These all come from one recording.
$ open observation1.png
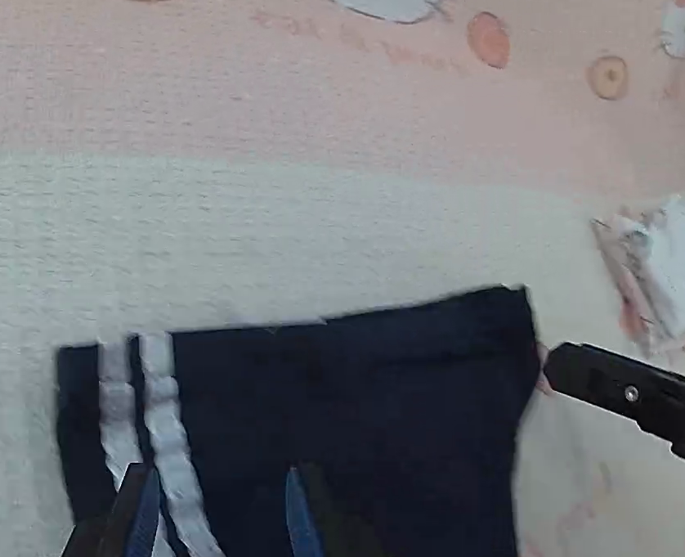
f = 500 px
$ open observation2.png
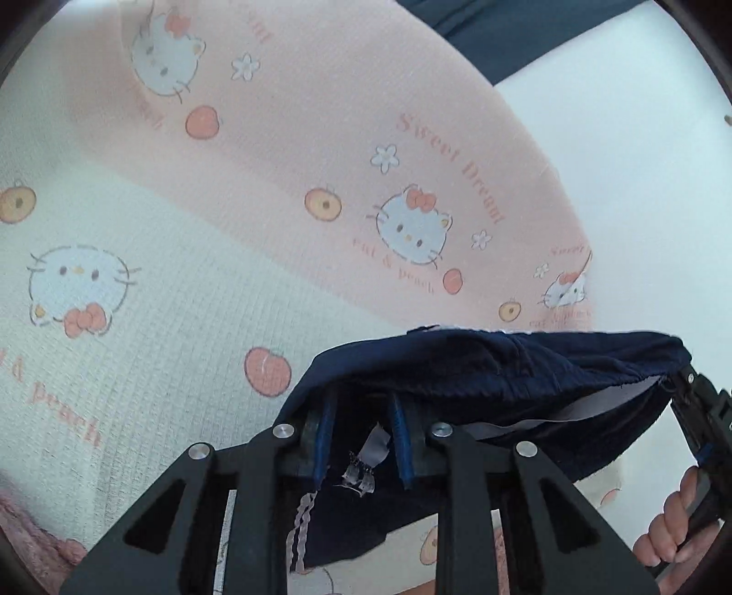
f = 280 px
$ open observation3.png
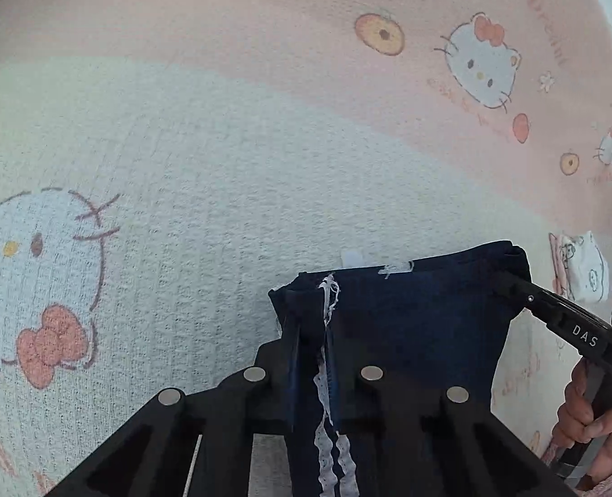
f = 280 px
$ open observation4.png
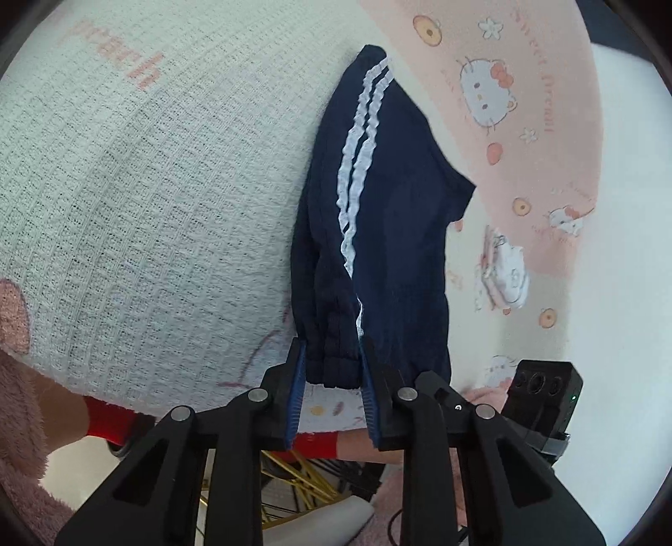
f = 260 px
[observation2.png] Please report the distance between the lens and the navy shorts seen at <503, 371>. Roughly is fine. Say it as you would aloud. One hundred two millimetres.
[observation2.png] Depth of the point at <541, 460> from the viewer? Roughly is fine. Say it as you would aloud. Sixty millimetres.
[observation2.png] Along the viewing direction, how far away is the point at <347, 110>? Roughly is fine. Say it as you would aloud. Three hundred ninety-nine millimetres.
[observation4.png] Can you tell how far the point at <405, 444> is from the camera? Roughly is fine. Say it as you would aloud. Sixty-three millimetres.
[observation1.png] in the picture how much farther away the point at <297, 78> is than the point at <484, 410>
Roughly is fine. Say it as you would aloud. Fifty-two millimetres.
